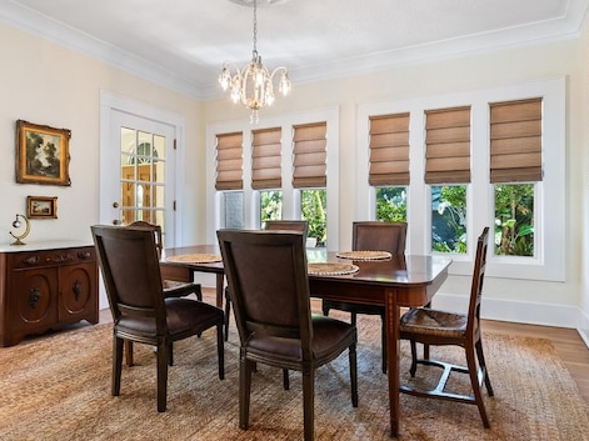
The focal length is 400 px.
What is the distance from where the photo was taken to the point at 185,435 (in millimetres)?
1835

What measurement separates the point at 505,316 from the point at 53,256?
4046 millimetres

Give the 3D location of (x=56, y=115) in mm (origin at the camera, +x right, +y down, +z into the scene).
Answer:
(-2203, -973, 3808)

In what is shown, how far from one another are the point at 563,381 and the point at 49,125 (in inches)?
177

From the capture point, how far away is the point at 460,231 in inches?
159

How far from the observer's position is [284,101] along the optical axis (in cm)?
490

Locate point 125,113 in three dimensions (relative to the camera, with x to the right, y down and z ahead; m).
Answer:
(-1.84, -1.17, 4.45)

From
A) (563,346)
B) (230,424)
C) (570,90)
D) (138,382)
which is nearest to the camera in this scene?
(230,424)

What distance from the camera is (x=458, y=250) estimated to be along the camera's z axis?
404cm

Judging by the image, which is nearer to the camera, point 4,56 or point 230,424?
point 230,424

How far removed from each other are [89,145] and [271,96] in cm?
218

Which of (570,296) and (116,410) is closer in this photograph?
(116,410)

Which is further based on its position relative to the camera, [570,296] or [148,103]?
[148,103]

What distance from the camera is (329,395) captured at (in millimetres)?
2205

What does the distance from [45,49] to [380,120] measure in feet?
10.8

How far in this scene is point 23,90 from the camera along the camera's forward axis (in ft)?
11.7

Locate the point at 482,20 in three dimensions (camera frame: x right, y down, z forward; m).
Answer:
(1.66, -1.76, 3.51)

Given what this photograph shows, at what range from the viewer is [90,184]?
4.10m

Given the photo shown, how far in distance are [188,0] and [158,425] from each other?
3045 mm

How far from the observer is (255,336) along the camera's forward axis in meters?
1.89

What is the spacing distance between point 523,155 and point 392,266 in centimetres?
231

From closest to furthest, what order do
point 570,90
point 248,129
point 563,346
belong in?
point 563,346 < point 570,90 < point 248,129

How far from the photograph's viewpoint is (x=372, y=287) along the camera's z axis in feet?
6.01
